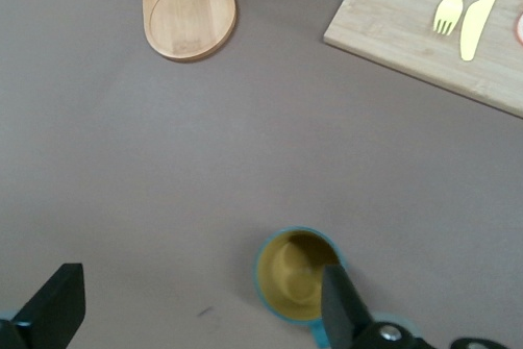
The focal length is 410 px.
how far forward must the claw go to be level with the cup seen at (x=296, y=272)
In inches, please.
about 10.1 in
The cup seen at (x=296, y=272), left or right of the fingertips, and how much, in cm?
8.2 cm right
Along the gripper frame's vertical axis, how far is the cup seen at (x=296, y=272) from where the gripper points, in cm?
10.7 cm down
